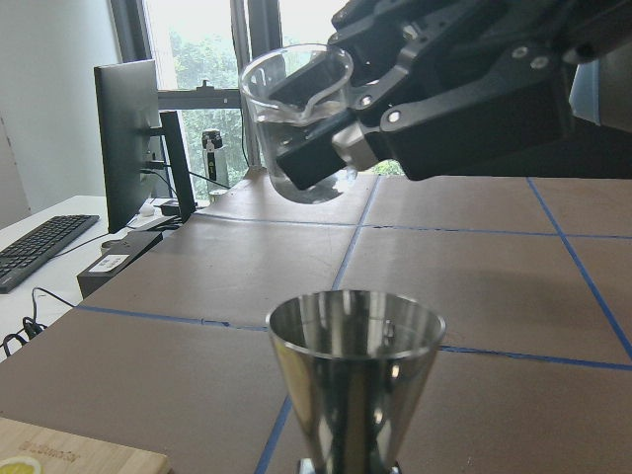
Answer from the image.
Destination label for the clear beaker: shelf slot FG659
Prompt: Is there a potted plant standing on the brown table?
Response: No, there isn't

Prompt: Please compute the straight-line distance between pixel (x=395, y=347) and the cup at (x=297, y=129). In inches, please.
Response: 4.1 inches

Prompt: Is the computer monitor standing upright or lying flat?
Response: Standing upright

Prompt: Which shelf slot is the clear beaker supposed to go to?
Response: FG659

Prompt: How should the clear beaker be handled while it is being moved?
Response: Grip it gently but securely and keep it upright so it doesn't crack or spill.

